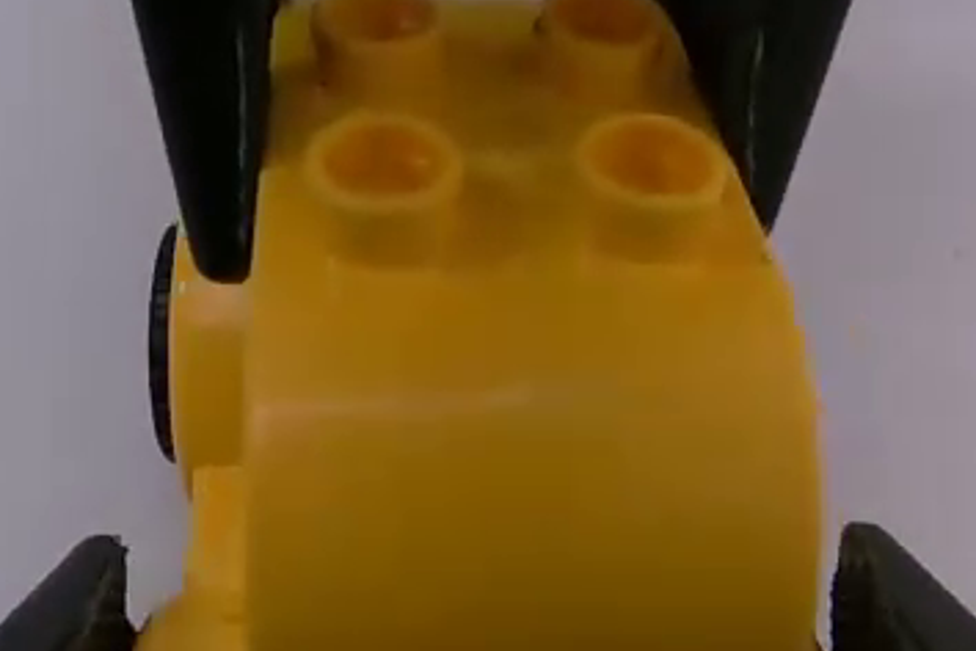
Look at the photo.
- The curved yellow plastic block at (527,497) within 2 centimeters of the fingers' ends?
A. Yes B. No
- B
